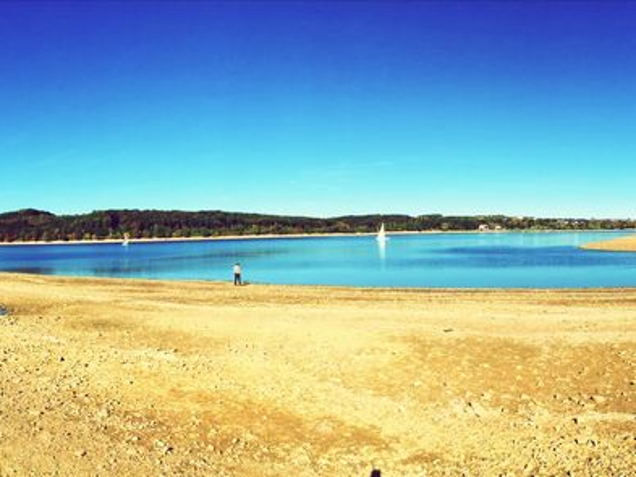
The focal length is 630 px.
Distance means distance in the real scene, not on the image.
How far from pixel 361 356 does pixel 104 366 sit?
7017 millimetres

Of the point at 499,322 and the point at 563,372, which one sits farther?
the point at 499,322

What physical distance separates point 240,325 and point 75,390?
8979mm

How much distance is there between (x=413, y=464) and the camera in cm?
1126

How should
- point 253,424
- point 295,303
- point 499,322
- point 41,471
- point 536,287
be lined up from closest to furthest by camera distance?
1. point 41,471
2. point 253,424
3. point 499,322
4. point 295,303
5. point 536,287

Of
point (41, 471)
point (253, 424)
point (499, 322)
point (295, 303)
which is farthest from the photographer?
point (295, 303)

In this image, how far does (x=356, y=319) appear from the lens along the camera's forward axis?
2483 cm

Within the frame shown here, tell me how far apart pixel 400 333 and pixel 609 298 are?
55.0 ft

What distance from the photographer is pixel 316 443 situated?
12.2 m

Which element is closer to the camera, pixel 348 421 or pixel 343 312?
pixel 348 421

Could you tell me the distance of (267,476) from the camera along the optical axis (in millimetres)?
10881

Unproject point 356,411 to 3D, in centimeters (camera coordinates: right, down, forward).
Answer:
(86, 380, 1372)

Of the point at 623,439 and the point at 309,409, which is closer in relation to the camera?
the point at 623,439

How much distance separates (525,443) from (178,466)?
21.0 feet

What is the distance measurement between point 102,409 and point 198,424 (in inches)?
88.7

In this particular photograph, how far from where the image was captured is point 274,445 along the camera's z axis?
12.1 meters

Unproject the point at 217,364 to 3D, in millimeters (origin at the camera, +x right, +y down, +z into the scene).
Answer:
(-2734, 3460, 17338)

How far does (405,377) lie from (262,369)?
378 cm

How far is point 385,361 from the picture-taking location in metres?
17.4

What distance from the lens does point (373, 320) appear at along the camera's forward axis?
24299 mm

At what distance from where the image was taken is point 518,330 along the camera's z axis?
2139 centimetres

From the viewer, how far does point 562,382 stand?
49.4 feet

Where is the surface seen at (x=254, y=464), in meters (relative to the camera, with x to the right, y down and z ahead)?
(-1.12, 4.04, 11.26)
